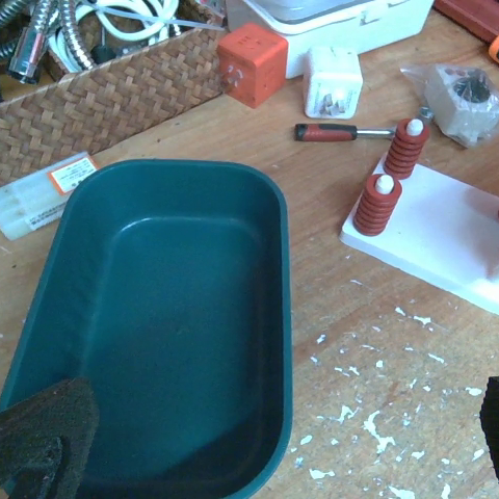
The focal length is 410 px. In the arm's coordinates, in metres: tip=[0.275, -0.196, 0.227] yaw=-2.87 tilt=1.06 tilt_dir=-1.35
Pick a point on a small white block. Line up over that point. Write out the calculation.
Small white block: at (445, 236)
Where the gripper would land: (268, 473)
Error right in the image ≈ 0.159 m
Error up in the image ≈ 0.198 m
Image right, in the arm's axes = (cos(yaw), sin(yaw)) = (cos(-2.87), sin(-2.87)) = (-0.963, -0.268)
Image up, in the arm's axes = (-sin(yaw), cos(yaw)) = (0.268, -0.963)
Move = error right × image right + error up × image up = 0.159 × (-0.963, -0.268) + 0.198 × (0.268, -0.963) = (-0.100, -0.233) m
Goal = tip + move = (0.275, -0.196) + (-0.100, -0.233) = (0.175, -0.429) m
Length of the move = √((-0.100)² + (-0.233)²) = 0.254 m
Lined up before moving (within 0.02 m)? 0.254 ≥ 0.02, so no
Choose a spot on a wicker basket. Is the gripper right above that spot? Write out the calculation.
Wicker basket: at (96, 108)
Where the gripper would land: (268, 473)
Error right in the image ≈ -0.165 m
Error up in the image ≈ 0.294 m
Image right, in the arm's axes = (cos(yaw), sin(yaw)) = (cos(-2.87), sin(-2.87)) = (-0.963, -0.268)
Image up, in the arm's axes = (-sin(yaw), cos(yaw)) = (0.268, -0.963)
Move = error right × image right + error up × image up = -0.165 × (-0.963, -0.268) + 0.294 × (0.268, -0.963) = (0.238, -0.239) m
Goal = tip + move = (0.275, -0.196) + (0.238, -0.239) = (0.513, -0.435) m
Length of the move = √(0.238² + (-0.239)²) = 0.337 m
Lined up (within 0.02 m)? 0.337 ≥ 0.02, so no
